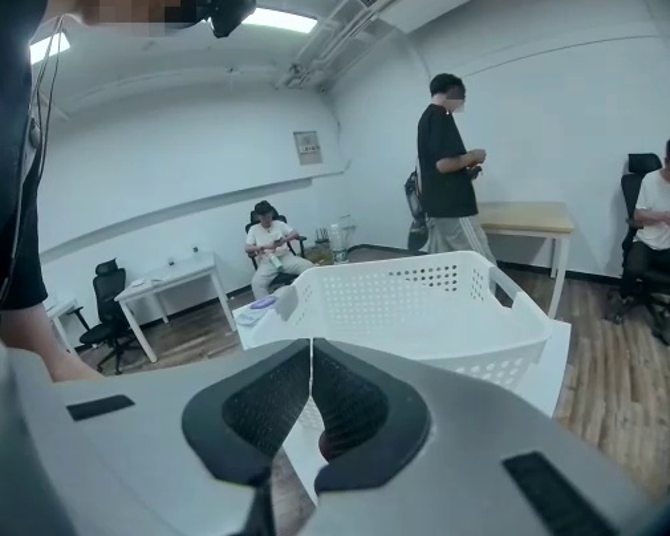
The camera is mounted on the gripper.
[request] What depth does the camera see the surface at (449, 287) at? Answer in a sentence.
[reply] The surface at (449, 287) appears at a camera distance of 40 cm.
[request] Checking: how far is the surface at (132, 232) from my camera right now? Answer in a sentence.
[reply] The photo places the surface at (132, 232) at a depth of 178 cm.
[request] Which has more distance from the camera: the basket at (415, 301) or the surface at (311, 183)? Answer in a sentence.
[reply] Of the surface at (311, 183) and the basket at (415, 301), the camera is farther from the surface at (311, 183).
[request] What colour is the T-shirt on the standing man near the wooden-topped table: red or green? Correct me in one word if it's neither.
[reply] Black
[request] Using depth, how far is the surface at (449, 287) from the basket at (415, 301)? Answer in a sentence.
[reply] Taking depth into account, the surface at (449, 287) and the basket at (415, 301) are 7 cm apart.
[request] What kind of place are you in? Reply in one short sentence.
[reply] You are in an office-like room with white walls and a wood-look floor.
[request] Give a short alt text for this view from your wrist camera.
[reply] Gripper facing a white laundry basket, people behind
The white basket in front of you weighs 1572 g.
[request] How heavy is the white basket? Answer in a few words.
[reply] 1572 g
